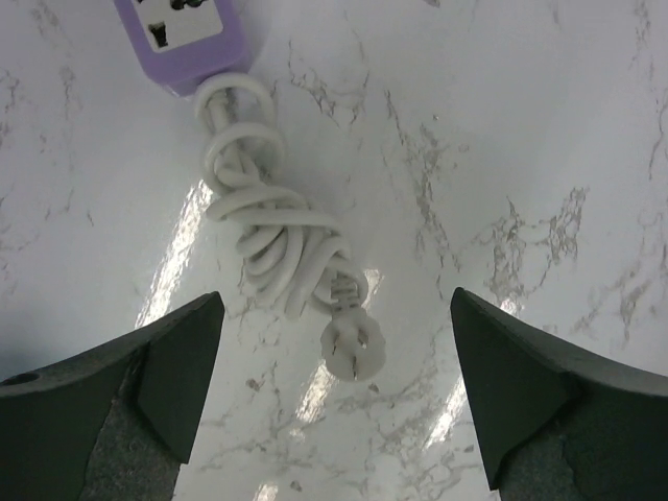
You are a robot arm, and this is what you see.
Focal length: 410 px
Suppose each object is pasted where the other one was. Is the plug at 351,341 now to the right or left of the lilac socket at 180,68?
left

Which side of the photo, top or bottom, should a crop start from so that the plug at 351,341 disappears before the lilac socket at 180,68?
bottom

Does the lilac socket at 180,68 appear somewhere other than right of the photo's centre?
yes

